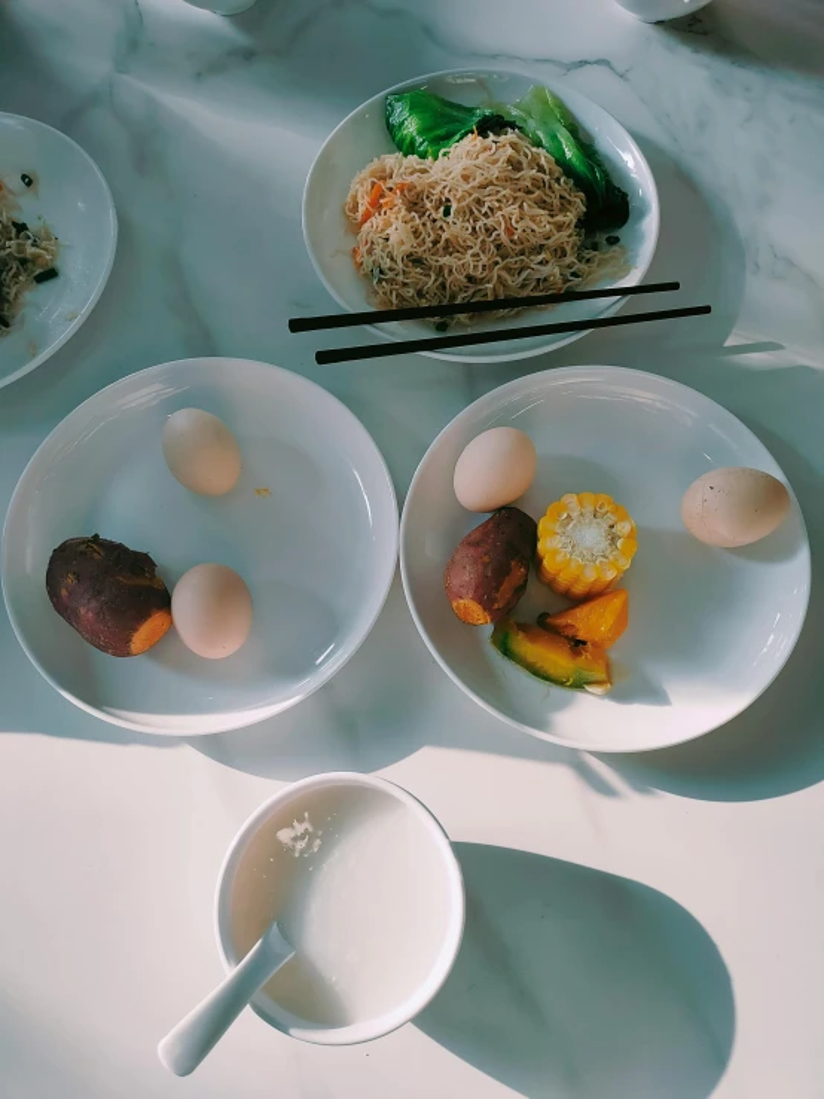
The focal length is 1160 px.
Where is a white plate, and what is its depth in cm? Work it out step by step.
Location: (668, 577)
Opposite edges: (487, 396), (739, 711)
Size in pixels = sqrt((739 - 487)^2 + (711 - 396)^2) = 403 px
Actual size: about 23.3 cm
Depth = focal length * actual size / size in pixels = 1160 * 23.3 / 403 = 67.1 cm
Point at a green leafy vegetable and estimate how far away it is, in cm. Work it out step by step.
Location: (525, 115)
Opposite edges: (388, 97), (626, 195)
Size in pixels = sqrt((626 - 388)^2 + (195 - 97)^2) = 257 px
Actual size: about 16.5 cm
Depth = focal length * actual size / size in pixels = 1160 * 16.5 / 257 = 74.5 cm
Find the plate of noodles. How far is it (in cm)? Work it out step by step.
Location: (479, 204)
Opposite edges: (304, 207), (658, 204)
Size in pixels = sqrt((658 - 304)^2 + (207 - 204)^2) = 354 px
Actual size: about 22.3 cm
Depth = focal length * actual size / size in pixels = 1160 * 22.3 / 354 = 73.1 cm
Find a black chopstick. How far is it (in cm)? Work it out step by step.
Location: (497, 335)
Opposite edges: (316, 359), (711, 308)
Size in pixels = sqrt((711 - 316)^2 + (359 - 308)^2) = 398 px
Actual size: about 23.3 cm
Depth = focal length * actual size / size in pixels = 1160 * 23.3 / 398 = 67.9 cm
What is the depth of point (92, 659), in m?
0.674
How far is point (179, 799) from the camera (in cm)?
67.0
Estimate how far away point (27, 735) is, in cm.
68.7
